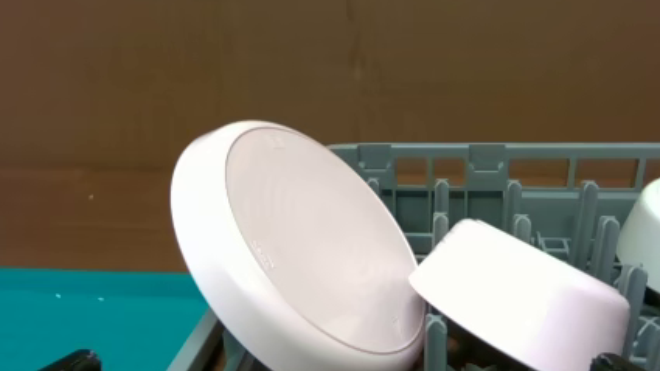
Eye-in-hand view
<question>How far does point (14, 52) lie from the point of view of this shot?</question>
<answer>703 mm.</answer>
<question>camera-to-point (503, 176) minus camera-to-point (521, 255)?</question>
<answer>193 mm.</answer>
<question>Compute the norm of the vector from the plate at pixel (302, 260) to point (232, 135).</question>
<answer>78 mm.</answer>
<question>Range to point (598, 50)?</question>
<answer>518 mm.</answer>
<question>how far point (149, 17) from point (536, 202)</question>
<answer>500 mm.</answer>
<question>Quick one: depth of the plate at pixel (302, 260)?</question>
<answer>255 mm.</answer>
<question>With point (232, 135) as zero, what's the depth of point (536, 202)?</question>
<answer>143 mm.</answer>
